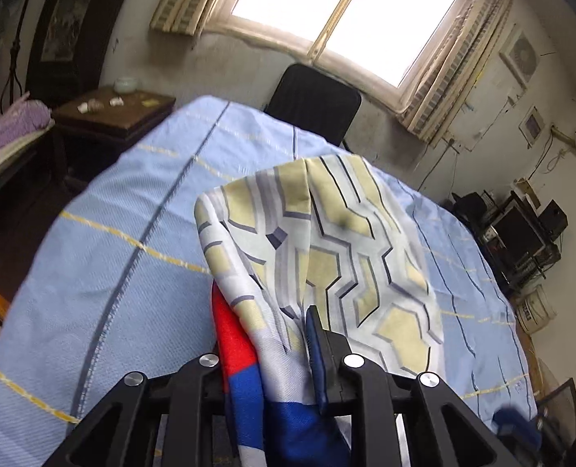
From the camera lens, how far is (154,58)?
949 millimetres

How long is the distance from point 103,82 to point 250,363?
65.43 inches

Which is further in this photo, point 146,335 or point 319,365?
point 146,335

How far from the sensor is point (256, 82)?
43.60 inches

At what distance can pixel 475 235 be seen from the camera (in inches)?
46.50

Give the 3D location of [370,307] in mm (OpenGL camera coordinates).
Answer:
(49, -43, -139)

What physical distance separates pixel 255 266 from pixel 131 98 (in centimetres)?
129.9

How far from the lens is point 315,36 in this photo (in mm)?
961

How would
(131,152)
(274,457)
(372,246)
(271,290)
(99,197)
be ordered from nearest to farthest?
(274,457) → (271,290) → (372,246) → (99,197) → (131,152)

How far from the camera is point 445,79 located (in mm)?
891

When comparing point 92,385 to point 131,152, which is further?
point 131,152

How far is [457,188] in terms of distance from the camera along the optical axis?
1464mm

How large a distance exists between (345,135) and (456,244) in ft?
3.058

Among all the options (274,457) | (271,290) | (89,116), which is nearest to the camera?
(274,457)

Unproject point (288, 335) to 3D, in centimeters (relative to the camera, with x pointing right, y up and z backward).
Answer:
(0.0, -4.3, -9.9)

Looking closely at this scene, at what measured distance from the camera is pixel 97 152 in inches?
32.90

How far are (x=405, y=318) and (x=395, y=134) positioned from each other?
1.418m

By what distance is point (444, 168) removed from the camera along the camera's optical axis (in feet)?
4.548

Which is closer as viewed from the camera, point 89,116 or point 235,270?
point 235,270

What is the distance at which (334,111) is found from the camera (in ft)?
3.851

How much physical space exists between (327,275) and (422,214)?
56.1 centimetres

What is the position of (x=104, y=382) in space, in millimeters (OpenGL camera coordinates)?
(-124, -98, -113)

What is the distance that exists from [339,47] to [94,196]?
132.0cm
